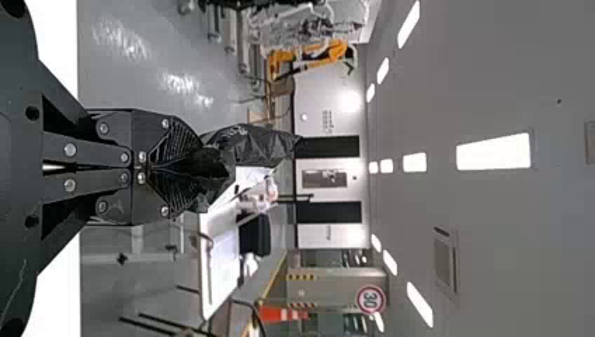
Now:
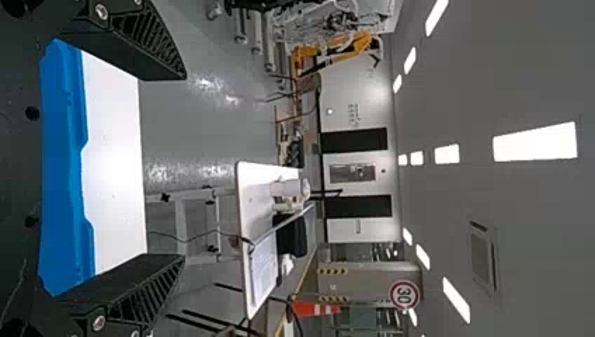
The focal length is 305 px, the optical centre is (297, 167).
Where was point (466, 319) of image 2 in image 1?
[429, 323]
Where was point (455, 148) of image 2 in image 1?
[422, 156]
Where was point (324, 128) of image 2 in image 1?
[298, 133]
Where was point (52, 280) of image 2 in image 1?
out of view
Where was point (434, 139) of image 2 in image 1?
[403, 148]
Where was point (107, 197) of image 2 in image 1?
hidden
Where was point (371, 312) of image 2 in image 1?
[339, 318]
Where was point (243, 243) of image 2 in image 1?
[201, 239]
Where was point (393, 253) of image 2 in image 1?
[362, 259]
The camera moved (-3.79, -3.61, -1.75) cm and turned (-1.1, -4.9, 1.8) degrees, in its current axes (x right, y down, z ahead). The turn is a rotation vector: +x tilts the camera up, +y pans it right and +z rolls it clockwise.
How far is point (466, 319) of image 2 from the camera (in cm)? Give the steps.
In image 1: (429, 323)
Lens distortion: small
Without the rotation = (429, 323) rotated by (1.1, 4.9, -1.8) degrees = (465, 317)
Parallax in y = 317 − 319 = -2 px, too small to triangulate
Estimated depth ≈ 451.8 cm
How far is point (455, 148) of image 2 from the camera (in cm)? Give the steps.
In image 1: (422, 156)
Lens distortion: small
Without the rotation = (422, 156) rotated by (1.1, 4.9, -1.8) degrees = (453, 145)
Parallax in y = 145 − 148 = -3 px, too small to triangulate
Estimated depth ≈ 470.4 cm
